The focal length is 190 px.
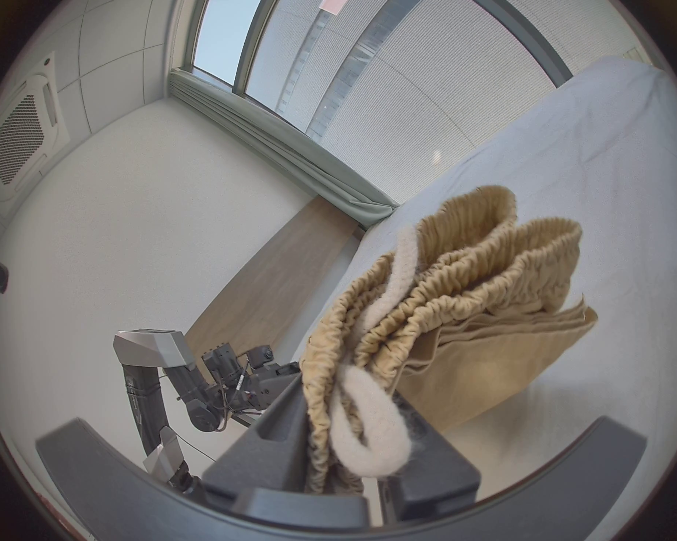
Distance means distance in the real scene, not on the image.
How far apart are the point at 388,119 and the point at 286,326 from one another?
1327 mm

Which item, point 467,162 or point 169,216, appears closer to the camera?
point 467,162

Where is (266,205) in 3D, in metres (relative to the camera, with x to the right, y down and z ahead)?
(-0.487, -0.439, 1.209)

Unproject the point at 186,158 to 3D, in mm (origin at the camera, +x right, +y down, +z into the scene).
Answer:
(-1106, -812, 1036)

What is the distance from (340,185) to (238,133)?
3.082ft

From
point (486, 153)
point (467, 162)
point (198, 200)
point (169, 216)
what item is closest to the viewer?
point (486, 153)

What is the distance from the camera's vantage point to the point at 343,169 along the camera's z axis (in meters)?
1.163

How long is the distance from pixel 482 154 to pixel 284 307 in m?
1.201

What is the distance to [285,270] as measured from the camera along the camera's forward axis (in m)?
1.069

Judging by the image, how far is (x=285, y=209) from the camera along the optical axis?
126.4 centimetres

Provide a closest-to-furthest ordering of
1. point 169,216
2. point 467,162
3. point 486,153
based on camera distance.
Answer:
point 486,153
point 467,162
point 169,216

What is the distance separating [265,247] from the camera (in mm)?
1067

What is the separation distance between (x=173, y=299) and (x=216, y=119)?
147.5cm

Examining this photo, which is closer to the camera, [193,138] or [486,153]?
[486,153]

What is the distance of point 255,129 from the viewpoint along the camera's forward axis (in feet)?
3.732

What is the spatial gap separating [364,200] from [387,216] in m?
0.188

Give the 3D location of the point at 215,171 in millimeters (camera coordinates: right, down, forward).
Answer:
(-870, -697, 1114)

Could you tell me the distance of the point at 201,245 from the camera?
921 mm

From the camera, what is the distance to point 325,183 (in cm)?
123.3

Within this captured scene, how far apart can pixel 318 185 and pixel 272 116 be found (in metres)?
0.610

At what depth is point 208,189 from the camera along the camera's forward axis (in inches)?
41.27

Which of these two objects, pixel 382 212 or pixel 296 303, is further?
pixel 382 212

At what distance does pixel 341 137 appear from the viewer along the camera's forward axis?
3.688 feet
